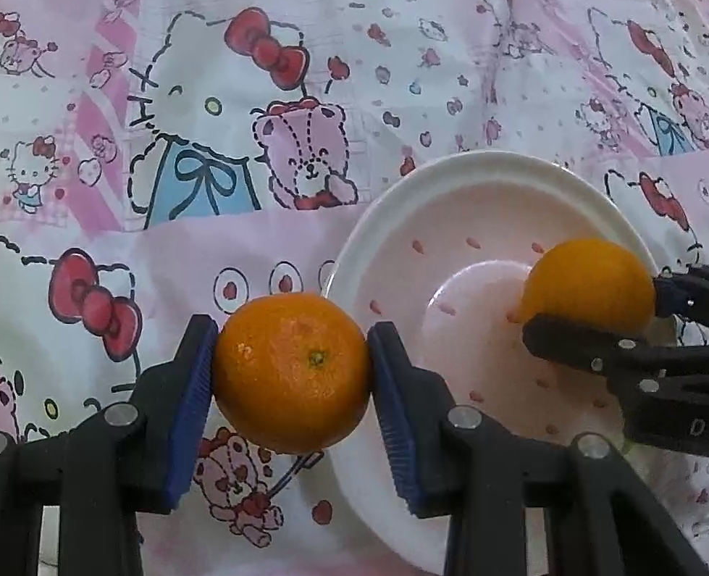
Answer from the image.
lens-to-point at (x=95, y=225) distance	16 centimeters
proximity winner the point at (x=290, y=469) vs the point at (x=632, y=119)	the point at (x=290, y=469)
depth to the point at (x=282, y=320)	11 centimeters
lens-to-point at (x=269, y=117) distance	20 centimeters
